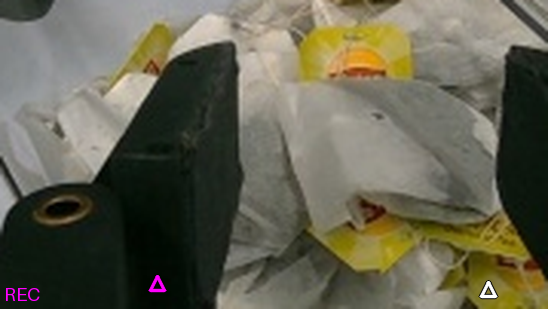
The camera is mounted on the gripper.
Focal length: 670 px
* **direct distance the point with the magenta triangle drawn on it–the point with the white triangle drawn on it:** 10.1 cm
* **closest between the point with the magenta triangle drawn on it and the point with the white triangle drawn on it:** the point with the magenta triangle drawn on it
